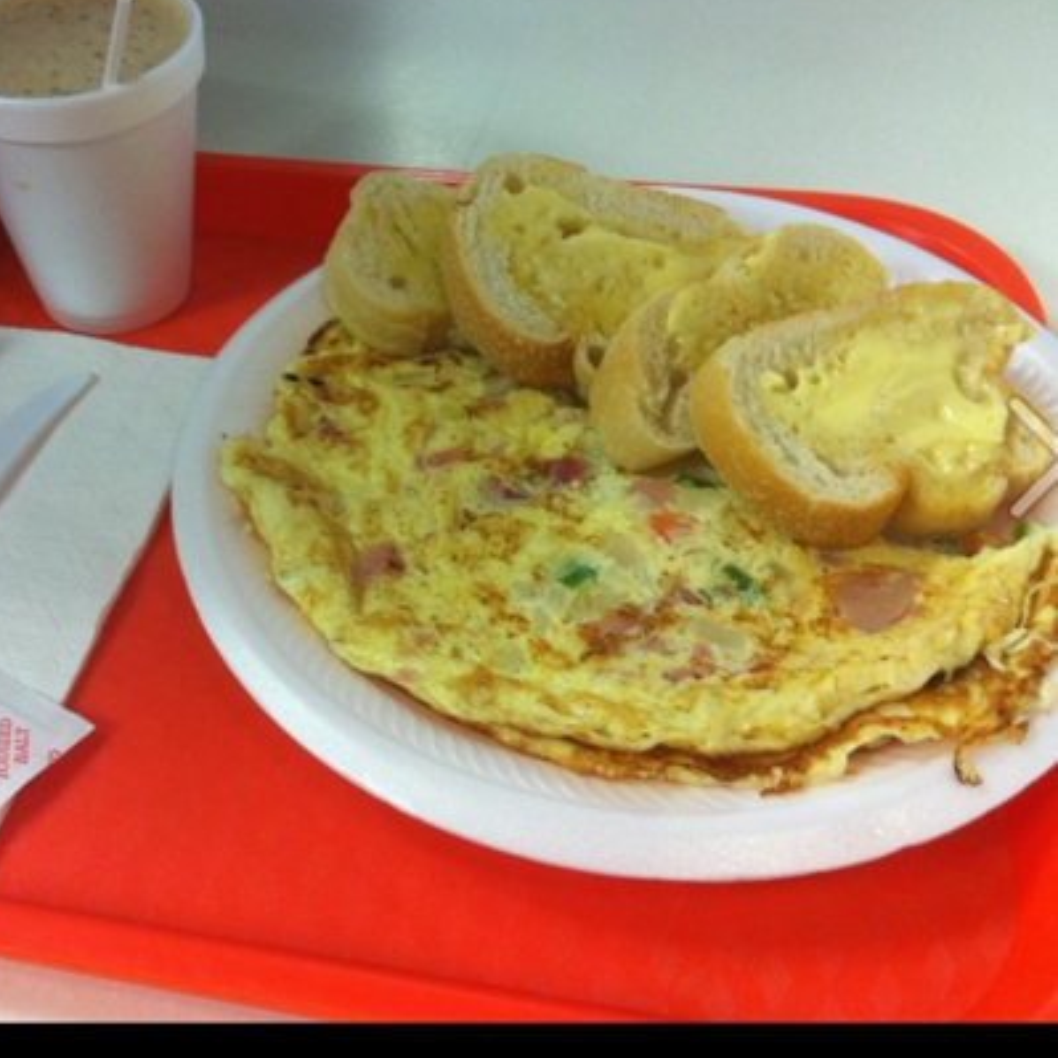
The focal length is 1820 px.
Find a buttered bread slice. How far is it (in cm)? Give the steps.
Location: (871, 414)
Edge pixels: (698, 438), (1014, 393)
Span in the image = sqrt((1014 - 698)^2 + (438 - 393)^2) = 319 px
Physical span: about 8.7 cm
Depth = focal length * physical span / span in the image = 1820 * 8.7 / 319 = 49.6 cm
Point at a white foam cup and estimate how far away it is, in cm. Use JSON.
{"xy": [91, 173], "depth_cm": 55.8}
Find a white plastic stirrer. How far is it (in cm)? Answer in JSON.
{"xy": [117, 38], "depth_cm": 54.2}
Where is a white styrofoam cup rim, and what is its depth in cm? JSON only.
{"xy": [78, 104], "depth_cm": 53.7}
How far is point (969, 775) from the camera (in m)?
0.437
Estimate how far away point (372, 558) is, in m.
0.493
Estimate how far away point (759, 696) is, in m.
0.450
